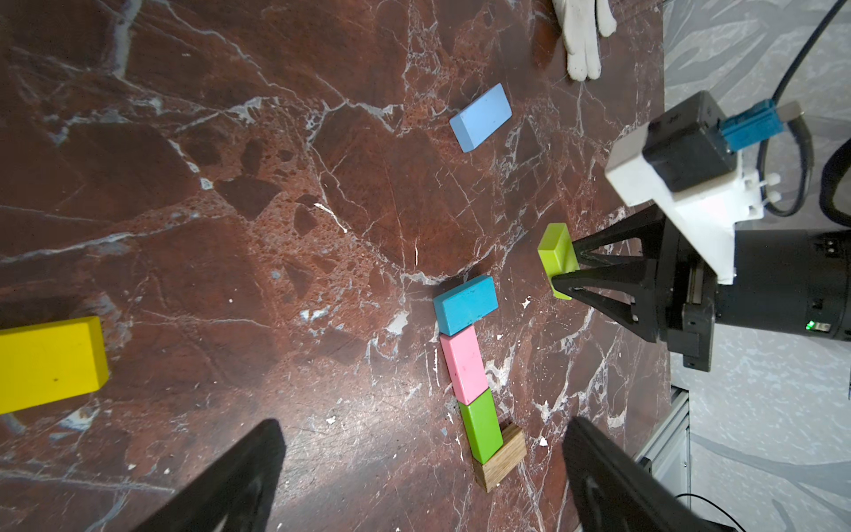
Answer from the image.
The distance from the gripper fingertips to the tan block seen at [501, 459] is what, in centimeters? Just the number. 24.2
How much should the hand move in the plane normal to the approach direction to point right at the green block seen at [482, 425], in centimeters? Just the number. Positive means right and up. [5.3, -15.6]
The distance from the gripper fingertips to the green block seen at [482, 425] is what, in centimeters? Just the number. 20.2
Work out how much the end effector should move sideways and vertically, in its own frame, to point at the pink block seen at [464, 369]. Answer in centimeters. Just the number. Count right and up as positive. [3.5, -10.3]
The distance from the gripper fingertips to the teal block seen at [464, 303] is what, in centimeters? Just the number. 16.4
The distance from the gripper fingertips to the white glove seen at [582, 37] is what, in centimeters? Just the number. 43.8
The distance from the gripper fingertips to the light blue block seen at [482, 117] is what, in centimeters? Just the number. 23.9
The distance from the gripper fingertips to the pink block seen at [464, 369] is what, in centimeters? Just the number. 16.9
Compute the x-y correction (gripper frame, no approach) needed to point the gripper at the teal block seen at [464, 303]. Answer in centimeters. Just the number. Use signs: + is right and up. [3.5, -5.5]
